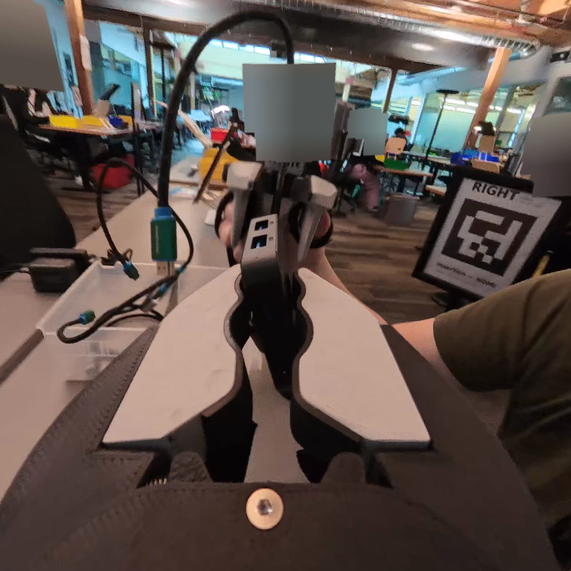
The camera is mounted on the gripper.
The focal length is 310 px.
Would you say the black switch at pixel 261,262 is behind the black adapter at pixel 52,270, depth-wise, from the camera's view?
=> no
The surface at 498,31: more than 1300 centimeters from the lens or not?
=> no
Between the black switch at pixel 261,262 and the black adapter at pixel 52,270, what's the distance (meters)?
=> 0.682
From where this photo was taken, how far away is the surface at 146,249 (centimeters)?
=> 92.4
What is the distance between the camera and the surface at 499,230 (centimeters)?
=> 76.4
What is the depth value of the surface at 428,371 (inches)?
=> 3.1
